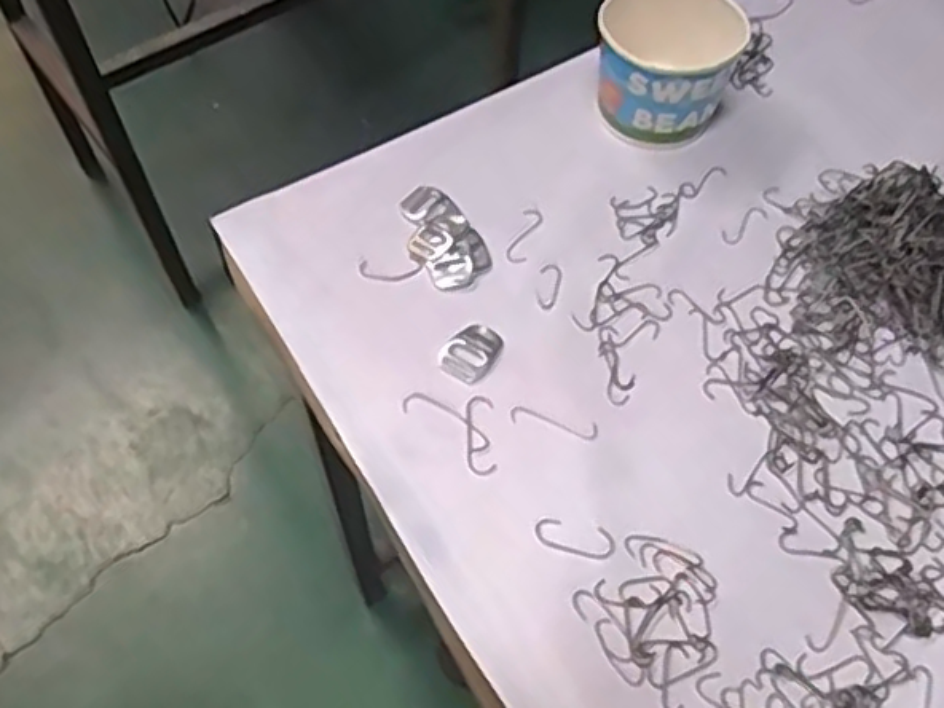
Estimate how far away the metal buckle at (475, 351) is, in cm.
53.4
